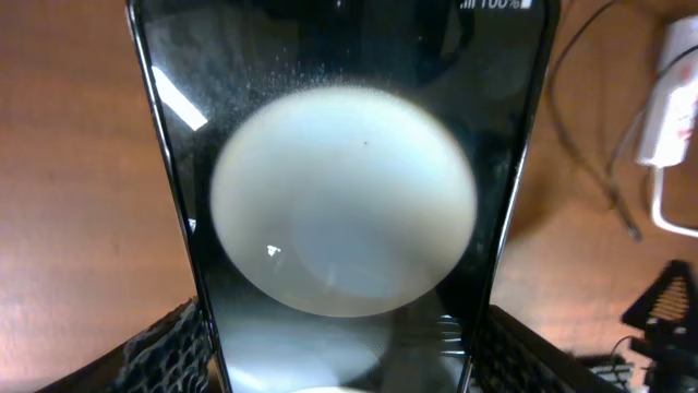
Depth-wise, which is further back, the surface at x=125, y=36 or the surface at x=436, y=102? The surface at x=125, y=36.
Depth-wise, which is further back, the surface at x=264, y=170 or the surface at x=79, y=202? The surface at x=79, y=202.
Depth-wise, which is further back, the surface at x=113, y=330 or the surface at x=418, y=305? The surface at x=113, y=330.
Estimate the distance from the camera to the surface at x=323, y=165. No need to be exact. Approximately 7 centimeters.
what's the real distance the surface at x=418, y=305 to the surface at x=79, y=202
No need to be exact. Approximately 38 centimeters.
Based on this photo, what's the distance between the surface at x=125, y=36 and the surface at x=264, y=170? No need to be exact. Approximately 35 centimeters.
